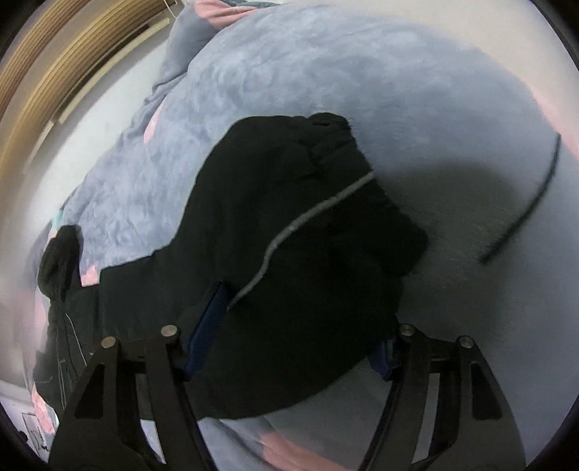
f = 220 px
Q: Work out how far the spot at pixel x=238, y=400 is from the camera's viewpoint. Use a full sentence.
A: The depth at the spot at pixel x=238, y=400 is 4.5 inches.
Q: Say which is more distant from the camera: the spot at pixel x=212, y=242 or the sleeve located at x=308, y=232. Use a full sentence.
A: Measured from the camera, the farther of the spot at pixel x=212, y=242 and the sleeve located at x=308, y=232 is the spot at pixel x=212, y=242.
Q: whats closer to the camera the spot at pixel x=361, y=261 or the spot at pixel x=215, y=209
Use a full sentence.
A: For the spot at pixel x=361, y=261 versus the spot at pixel x=215, y=209, closer to the camera is the spot at pixel x=361, y=261.
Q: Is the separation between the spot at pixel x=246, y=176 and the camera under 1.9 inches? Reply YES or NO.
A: NO
